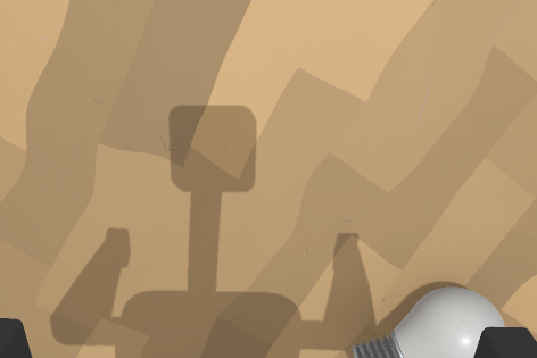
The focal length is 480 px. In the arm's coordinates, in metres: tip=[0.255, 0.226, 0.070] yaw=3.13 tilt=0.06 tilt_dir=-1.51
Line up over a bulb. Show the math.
Bulb: at (431, 339)
Going straight down, the gripper lands at: (258, 151)
Offset right in the image ≈ 0.094 m
Offset up in the image ≈ -0.088 m
Image right, in the arm's axes = (cos(yaw), sin(yaw)) = (cos(3.13), sin(3.13)) = (-1.000, 0.012)
Image up, in the arm's axes = (-sin(yaw), cos(yaw)) = (-0.012, -1.000)
Move = offset right × image right + offset up × image up = 0.094 × (-1.000, 0.012) + (-0.088) × (-0.012, -1.000) = (-0.093, 0.089) m
New position = tip + move = (0.255, 0.226) + (-0.093, 0.089) = (0.162, 0.315) m
Length of the move = √((-0.093)² + 0.089²) = 0.129 m
Lined up before moving (within 0.02 m)? 0.129 ≥ 0.02, so no
